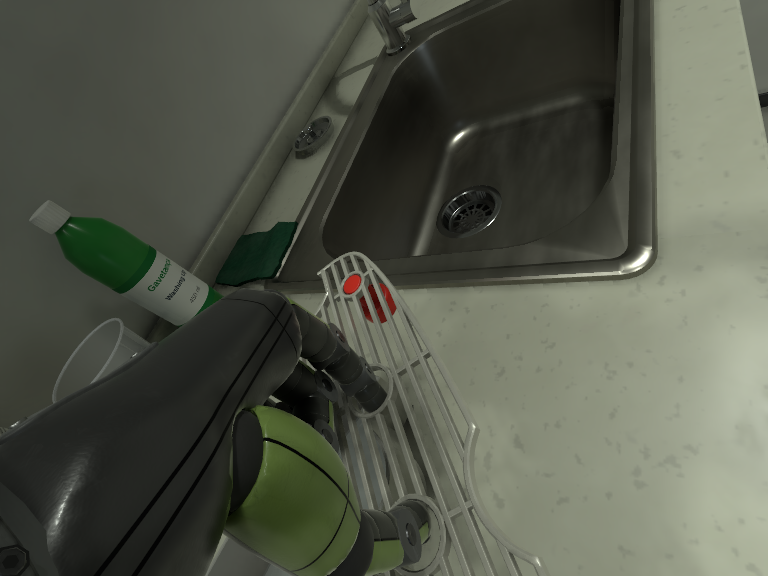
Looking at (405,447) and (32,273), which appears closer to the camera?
(405,447)

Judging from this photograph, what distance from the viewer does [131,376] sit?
0.280 ft

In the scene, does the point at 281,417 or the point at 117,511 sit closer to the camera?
the point at 117,511

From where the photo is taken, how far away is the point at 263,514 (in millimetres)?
89

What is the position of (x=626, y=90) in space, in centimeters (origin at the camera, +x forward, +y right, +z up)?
(38.1, 22.5, 18.4)

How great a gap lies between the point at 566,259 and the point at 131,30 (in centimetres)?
60.6

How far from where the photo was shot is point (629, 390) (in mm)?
246

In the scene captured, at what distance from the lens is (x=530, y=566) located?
8.85 inches

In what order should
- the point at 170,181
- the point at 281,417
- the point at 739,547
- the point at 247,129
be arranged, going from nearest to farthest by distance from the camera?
the point at 281,417 < the point at 739,547 < the point at 170,181 < the point at 247,129

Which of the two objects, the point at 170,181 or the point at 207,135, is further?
the point at 207,135

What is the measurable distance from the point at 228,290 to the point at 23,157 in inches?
10.21

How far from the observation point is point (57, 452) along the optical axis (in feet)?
0.21

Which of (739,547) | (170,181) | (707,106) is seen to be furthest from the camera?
(170,181)

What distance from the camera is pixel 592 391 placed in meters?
0.26

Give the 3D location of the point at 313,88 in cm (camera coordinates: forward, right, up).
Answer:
(77.9, -13.4, 37.9)

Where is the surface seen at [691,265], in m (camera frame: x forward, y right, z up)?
(0.267, 0.201, 0.015)

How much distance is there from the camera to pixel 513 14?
2.040 ft

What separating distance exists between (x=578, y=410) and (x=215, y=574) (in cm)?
25.7

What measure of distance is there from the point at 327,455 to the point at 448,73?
2.503ft

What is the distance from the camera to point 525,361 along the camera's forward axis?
29.0 centimetres

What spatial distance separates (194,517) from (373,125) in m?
0.63

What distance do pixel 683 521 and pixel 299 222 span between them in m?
0.49

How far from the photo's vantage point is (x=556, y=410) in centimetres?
26.2
